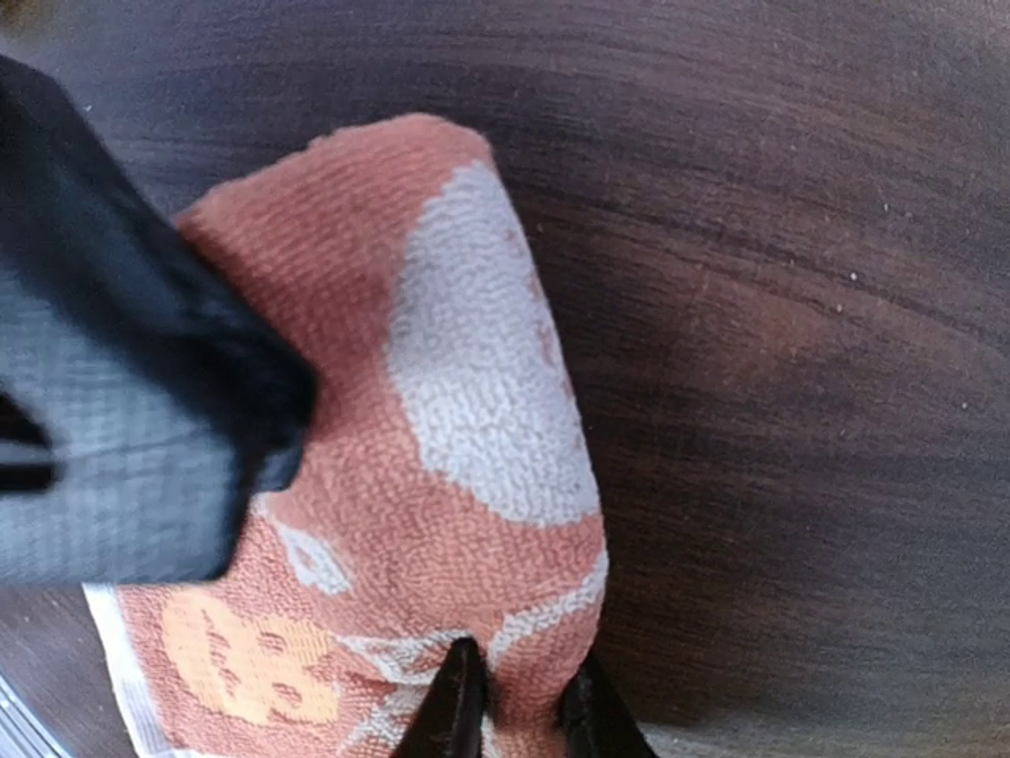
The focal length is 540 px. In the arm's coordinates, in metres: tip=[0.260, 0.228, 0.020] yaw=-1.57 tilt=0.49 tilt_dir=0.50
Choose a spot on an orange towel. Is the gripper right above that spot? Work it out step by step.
Orange towel: pixel (436, 520)
Going straight down, the gripper lands at: (521, 662)
Error right in the picture ≈ -0.006 m
Error up in the picture ≈ 0.034 m
Picture right, in the arm's axes = (cos(yaw), sin(yaw)) = (cos(-1.57), sin(-1.57)) = (0.001, -1.000)
Picture up, in the arm's axes = (-sin(yaw), cos(yaw)) = (1.000, 0.001)
Move = error right × picture right + error up × picture up = -0.006 × (0.001, -1.000) + 0.034 × (1.000, 0.001) = (0.034, 0.006) m
Target = tip + move = (0.260, 0.228) + (0.034, 0.006) = (0.294, 0.234) m
Length of the move = √(0.034² + 0.006²) = 0.035 m
Lined up (within 0.02 m)? 0.035 ≥ 0.02, so no
